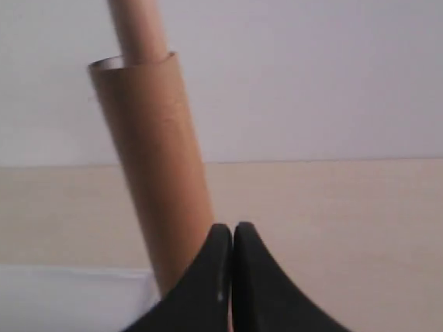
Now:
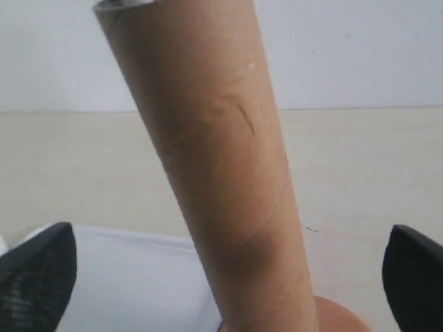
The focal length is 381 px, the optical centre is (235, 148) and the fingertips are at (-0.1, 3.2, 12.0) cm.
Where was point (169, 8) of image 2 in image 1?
[135, 72]
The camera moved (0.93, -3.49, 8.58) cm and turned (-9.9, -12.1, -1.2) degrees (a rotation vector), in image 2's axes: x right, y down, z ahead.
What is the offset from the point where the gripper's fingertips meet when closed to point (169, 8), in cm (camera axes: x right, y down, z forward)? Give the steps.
Same point in image 1: (135, 72)
Lens distortion: small
With the camera's turn undone = (135, 72) rotated by (9.9, 12.1, 1.2) degrees = (217, 3)
Shift in x = 217 - 169 = 48 px
Pixels from centre = 217 - 235 = -18 px
Depth = (focal length * move right - pixels from centre * move ahead) / shift = (381 * 0.93 - (-18) * 8.58) / 48 = (354.33 - (-154.44)) / 48 = 508.77 / 48 = 10.6 cm
Right of the camera = (x - centre x) * depth / focal length = (169 - 235) * 10.6 / 381 = -1.8 cm
Down from the camera = (y - centre y) * depth / focal length = (8 - 148) * 10.6 / 381 = -3.9 cm
Offset = (right, down, depth) - fingertips = (-1.8, -3.9, 10.6) - (-0.1, 3.2, 12.0) = (-1.7, -7.1, -1.4) cm
Would the fingertips close on that exact spot? no
